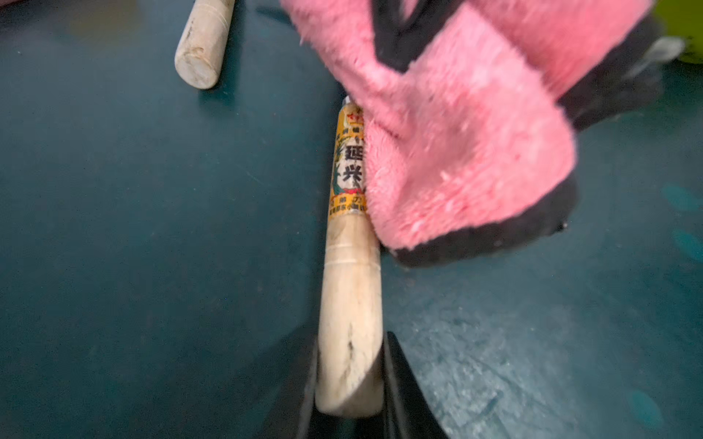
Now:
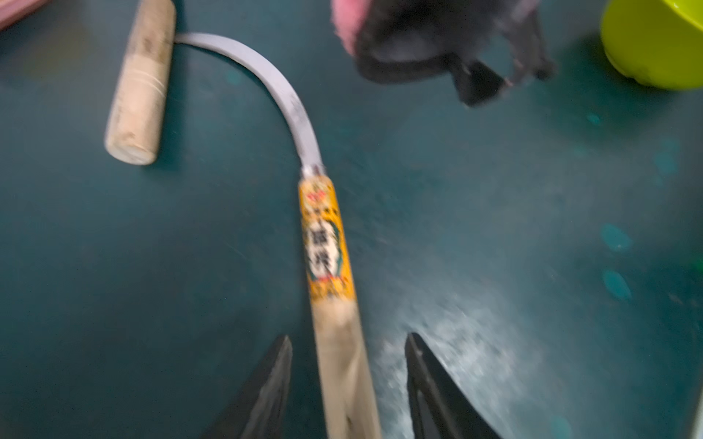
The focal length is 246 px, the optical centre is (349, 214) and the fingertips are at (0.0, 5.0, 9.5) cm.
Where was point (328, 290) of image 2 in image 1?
[353, 202]
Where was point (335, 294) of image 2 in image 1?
[360, 207]
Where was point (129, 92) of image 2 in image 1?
[200, 18]
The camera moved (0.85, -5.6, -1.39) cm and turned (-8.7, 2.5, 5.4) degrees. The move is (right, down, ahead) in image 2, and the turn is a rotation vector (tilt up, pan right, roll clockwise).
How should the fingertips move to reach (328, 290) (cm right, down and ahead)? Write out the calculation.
Match in image 1: (353, 202)
Lens distortion: small
Corrected for the turn = (353, 202) rotated by (8.7, -2.5, -5.4) degrees = (339, 164)
Disparity in y = 164 - 290 = -126 px
Pixels from centre = 164 - 214 = -50 px
Depth = (focal length * move down - pixels from centre * move ahead) / disparity = (246 * (-5.6) - (-50) * (-1.39)) / (-126) = (-1377.6 - 69.5) / (-126) = -1447.1 / (-126) = 11.5 cm
Right of the camera ≈ -1.0 cm
Down from the camera ≈ 3.3 cm
Offset = (right, down, depth) - fingertips = (-1.0, 3.3, 11.5) - (0.0, 5.0, 9.5) = (-1.0, -1.7, 2.0) cm
If I closed now, would that point be between the fingertips? no
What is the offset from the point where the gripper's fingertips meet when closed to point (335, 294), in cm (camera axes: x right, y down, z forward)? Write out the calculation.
Match in image 1: (360, 207)
Lens distortion: small
Corrected for the turn = (360, 207) rotated by (8.7, -2.5, -5.4) degrees = (347, 169)
Disparity in y = 169 - 294 = -125 px
Pixels from centre = 169 - 214 = -45 px
Depth = (focal length * move down - pixels from centre * move ahead) / disparity = (246 * (-5.6) - (-45) * (-1.39)) / (-125) = (-1377.6 - 62.55) / (-125) = -1440.15 / (-125) = 11.5 cm
Right of the camera ≈ -0.6 cm
Down from the camera ≈ 3.5 cm
Offset = (right, down, depth) - fingertips = (-0.6, 3.5, 11.5) - (0.0, 5.0, 9.5) = (-0.6, -1.5, 2.0) cm
If I closed now, would that point be between the fingertips? no
